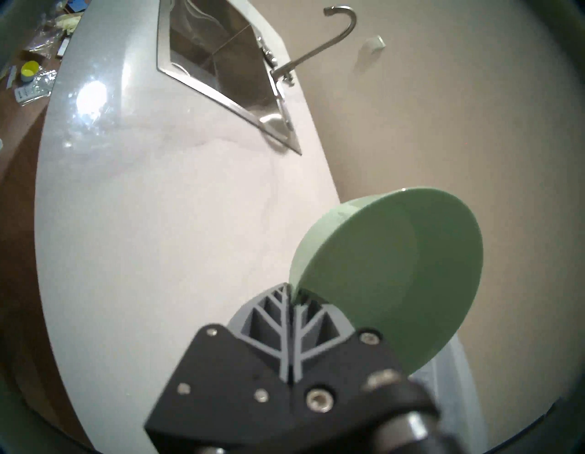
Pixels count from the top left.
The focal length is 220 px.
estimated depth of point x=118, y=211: 18.0 cm
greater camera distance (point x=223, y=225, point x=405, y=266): point x=223, y=225
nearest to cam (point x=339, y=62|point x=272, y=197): point x=272, y=197
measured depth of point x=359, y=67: 101.2 cm
